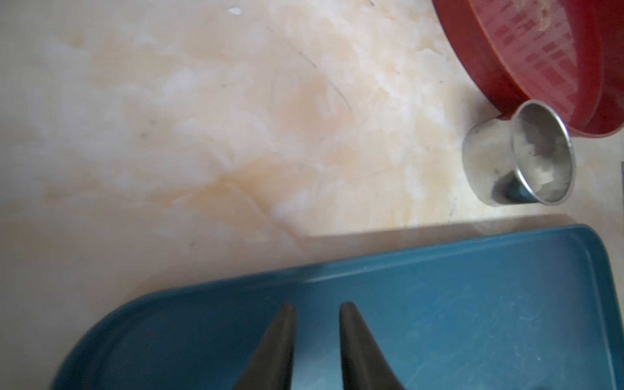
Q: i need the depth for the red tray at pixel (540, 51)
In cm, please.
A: 22.5 cm
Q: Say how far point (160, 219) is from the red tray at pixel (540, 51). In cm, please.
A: 36.1 cm
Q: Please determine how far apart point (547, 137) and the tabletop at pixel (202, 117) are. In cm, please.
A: 24.3 cm
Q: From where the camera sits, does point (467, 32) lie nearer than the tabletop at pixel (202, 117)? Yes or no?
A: No
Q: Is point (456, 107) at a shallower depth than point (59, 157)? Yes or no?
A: No
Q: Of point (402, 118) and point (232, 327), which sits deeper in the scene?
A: Point (402, 118)
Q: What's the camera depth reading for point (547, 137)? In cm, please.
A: 16.8 cm
